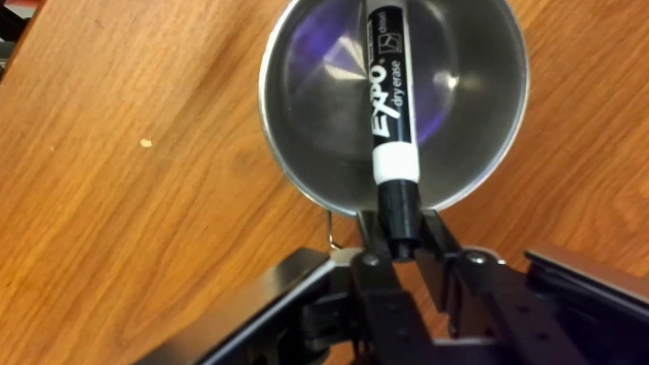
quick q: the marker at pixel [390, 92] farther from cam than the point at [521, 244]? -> No
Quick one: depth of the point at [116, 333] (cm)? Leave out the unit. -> 26.5
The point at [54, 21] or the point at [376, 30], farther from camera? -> point at [54, 21]
